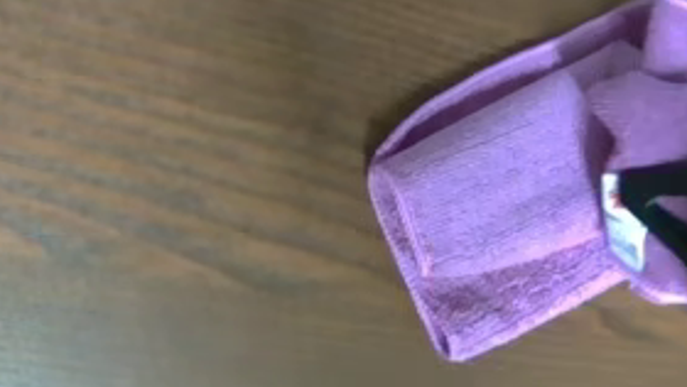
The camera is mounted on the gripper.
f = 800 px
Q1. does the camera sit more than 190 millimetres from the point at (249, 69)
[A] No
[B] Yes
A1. [B]

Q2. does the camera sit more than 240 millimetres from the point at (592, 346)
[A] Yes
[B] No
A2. [A]

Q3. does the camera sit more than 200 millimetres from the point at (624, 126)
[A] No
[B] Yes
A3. [B]

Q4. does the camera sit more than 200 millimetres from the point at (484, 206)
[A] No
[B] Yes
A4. [B]

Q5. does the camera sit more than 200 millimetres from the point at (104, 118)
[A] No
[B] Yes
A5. [B]

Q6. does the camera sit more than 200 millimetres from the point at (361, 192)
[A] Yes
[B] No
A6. [A]

